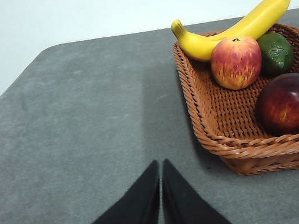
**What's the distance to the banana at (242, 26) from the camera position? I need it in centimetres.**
39.6 centimetres

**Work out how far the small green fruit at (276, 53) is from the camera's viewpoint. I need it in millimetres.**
353 millimetres

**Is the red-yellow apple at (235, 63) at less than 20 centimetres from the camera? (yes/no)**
No

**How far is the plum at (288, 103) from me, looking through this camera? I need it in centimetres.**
25.0 centimetres

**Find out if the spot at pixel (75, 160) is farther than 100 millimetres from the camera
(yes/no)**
Yes

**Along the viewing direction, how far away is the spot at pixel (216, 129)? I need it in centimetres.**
29.4 centimetres

